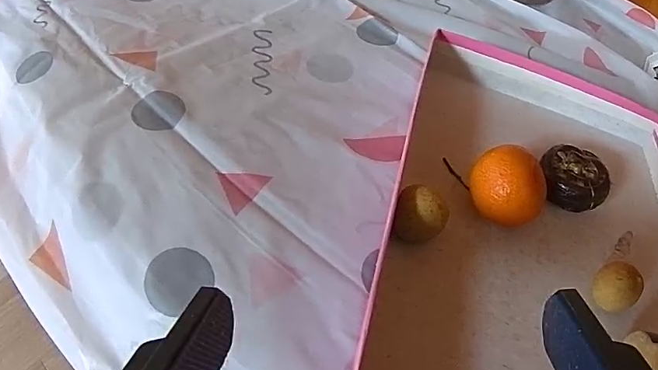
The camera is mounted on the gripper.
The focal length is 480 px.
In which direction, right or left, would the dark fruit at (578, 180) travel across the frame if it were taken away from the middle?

right

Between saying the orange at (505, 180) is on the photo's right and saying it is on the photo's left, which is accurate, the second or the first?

the first

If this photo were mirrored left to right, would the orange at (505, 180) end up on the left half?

yes

